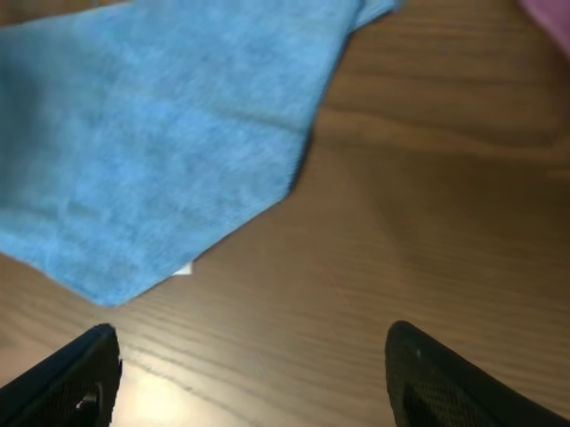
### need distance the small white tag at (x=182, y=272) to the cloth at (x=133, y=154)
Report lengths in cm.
8.9 cm.

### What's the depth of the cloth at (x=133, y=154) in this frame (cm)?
25.9 cm.

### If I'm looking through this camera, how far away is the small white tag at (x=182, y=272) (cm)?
24.7 cm.

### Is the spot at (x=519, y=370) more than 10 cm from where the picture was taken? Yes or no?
Yes.

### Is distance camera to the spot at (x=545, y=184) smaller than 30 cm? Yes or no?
Yes.

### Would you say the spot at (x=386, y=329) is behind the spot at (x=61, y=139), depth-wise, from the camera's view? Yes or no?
No.

